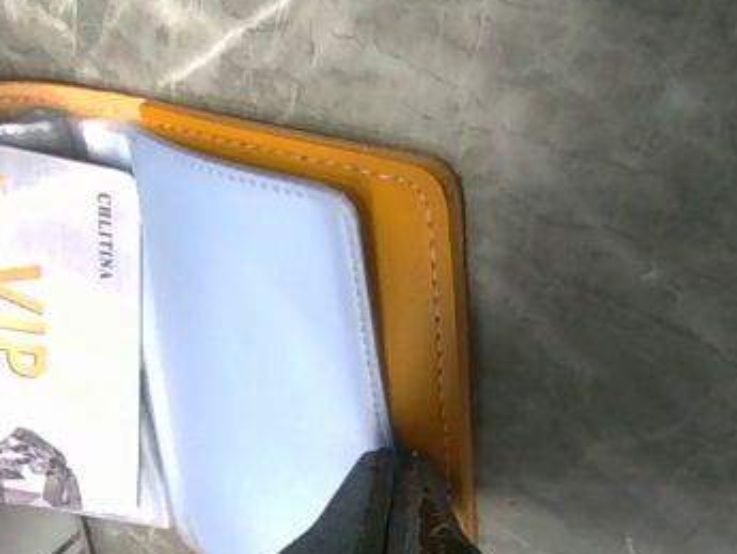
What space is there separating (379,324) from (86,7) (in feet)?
0.222

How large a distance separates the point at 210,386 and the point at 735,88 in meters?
0.106

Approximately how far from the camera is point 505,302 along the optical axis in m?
0.124

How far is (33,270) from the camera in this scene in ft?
0.560

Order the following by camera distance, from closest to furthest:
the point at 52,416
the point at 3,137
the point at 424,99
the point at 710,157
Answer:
the point at 710,157
the point at 424,99
the point at 3,137
the point at 52,416

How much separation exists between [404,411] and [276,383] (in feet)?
0.081

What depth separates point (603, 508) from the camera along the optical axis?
0.423ft

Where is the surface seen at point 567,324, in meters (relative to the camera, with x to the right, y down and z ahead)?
(0.026, 0.006, 0.118)

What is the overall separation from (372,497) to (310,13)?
0.063m

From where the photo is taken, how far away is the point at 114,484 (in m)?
0.193

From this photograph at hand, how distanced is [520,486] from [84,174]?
88mm

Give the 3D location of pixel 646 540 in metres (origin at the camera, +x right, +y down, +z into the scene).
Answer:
(0.040, 0.038, 0.126)

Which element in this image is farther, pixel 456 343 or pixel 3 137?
pixel 3 137

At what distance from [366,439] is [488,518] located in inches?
0.94

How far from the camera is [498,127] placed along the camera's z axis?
0.112m

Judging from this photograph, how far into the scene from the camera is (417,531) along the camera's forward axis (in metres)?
0.105

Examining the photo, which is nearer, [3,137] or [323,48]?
[323,48]

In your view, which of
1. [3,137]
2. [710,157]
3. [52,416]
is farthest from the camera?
[52,416]

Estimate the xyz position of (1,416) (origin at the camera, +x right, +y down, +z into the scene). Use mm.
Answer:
(-73, 28, 188)

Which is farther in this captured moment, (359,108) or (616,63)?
(359,108)

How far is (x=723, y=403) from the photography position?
0.357 ft

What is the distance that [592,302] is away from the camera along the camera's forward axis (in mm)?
115

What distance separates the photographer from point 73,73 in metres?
0.161
